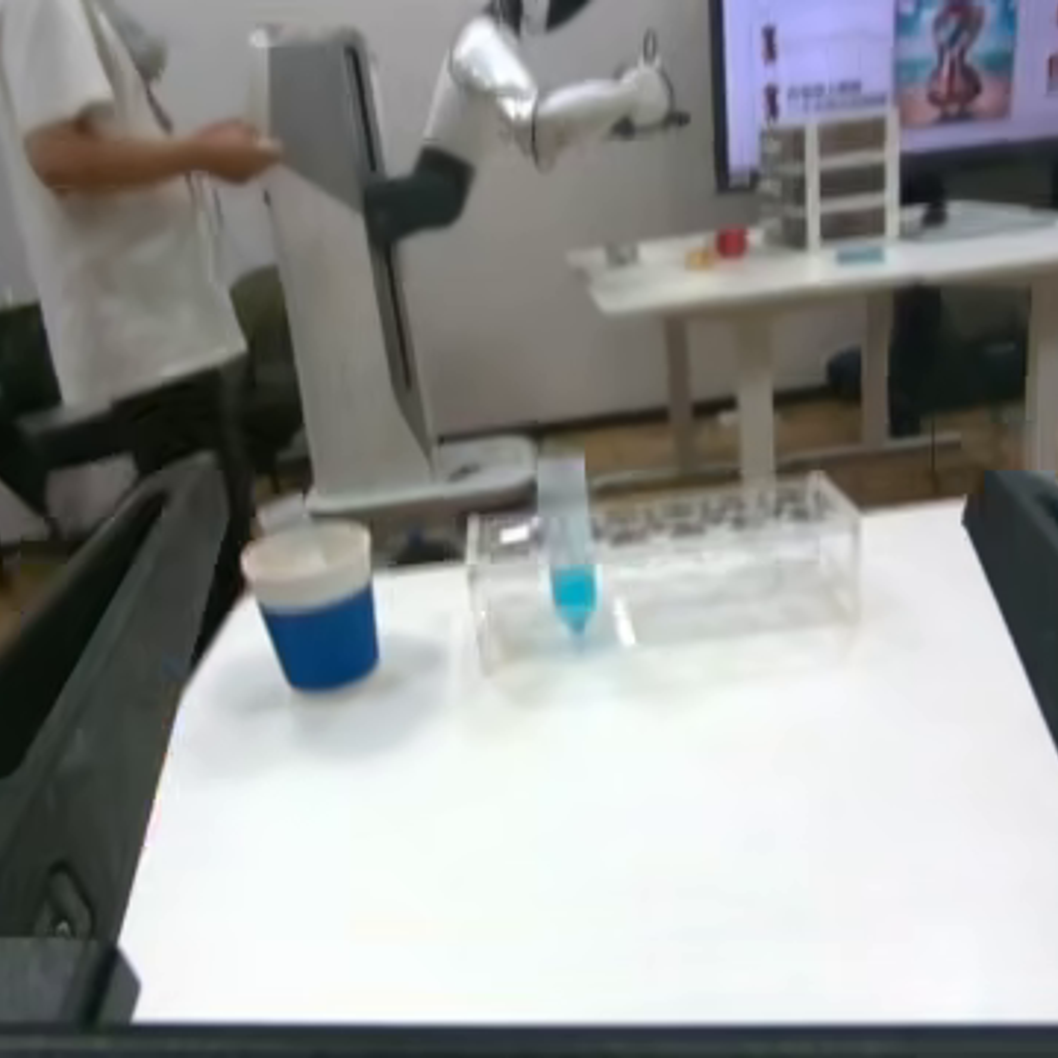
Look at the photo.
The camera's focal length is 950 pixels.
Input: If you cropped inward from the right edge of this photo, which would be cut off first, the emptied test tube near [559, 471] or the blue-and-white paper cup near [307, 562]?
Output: the emptied test tube
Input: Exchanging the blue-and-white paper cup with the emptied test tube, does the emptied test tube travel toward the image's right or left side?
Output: left
